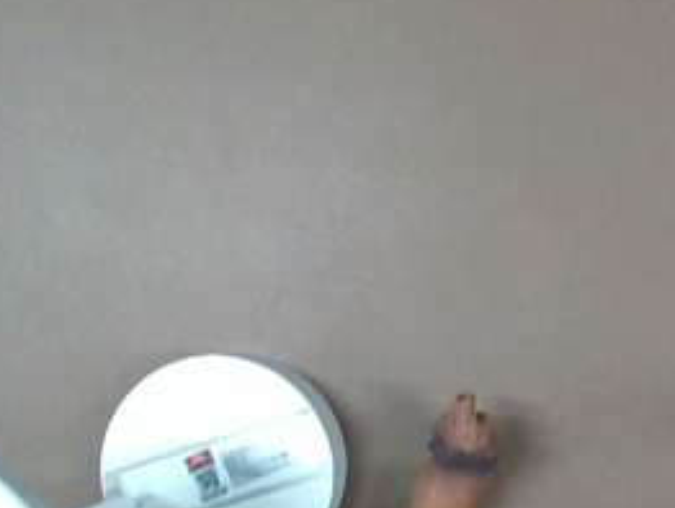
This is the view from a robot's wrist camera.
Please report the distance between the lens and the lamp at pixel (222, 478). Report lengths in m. roughly 0.516 m
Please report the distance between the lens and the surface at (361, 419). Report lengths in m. roughly 0.529 m
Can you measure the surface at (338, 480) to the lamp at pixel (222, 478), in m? roughly 0.058 m
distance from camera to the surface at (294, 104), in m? roughly 0.546 m
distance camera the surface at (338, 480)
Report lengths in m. roughly 0.510 m
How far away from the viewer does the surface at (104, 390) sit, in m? roughly 0.555 m
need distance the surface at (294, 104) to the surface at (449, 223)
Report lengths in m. roughly 0.100 m
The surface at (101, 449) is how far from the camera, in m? roughly 0.553 m
